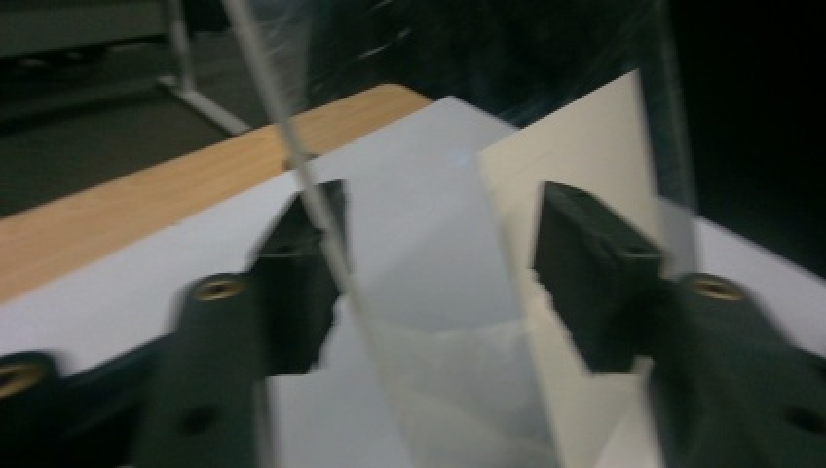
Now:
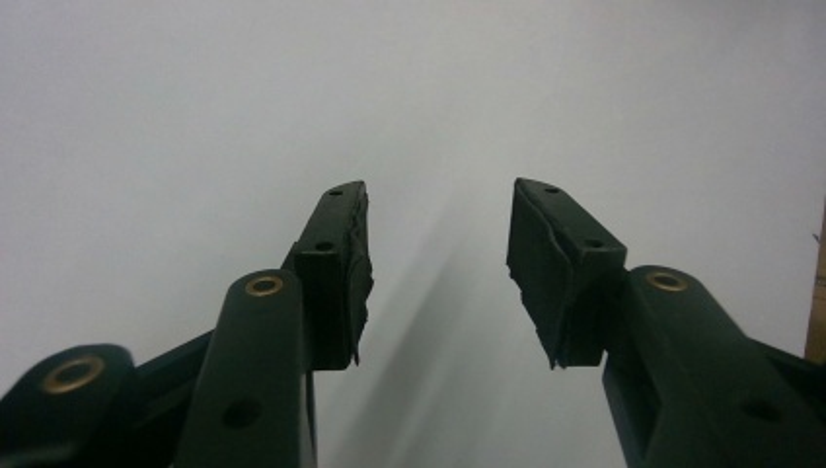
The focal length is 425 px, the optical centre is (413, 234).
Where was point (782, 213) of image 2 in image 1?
out of view
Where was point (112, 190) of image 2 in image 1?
out of view
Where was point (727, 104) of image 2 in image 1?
out of view
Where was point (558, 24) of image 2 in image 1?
out of view
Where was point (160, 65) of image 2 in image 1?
out of view
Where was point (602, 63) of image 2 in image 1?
out of view
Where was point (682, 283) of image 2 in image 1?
on the gripper
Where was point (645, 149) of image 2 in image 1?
out of view
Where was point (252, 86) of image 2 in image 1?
out of view
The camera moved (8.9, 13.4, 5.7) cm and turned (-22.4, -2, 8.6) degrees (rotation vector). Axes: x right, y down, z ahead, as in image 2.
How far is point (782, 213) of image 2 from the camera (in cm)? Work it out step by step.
Same point in image 1: out of view, so can't triangulate
Estimated depth ≈ 17.5 cm
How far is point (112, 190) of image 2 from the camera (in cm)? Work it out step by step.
Same point in image 1: out of view, so can't triangulate
Estimated depth ≈ 15.2 cm
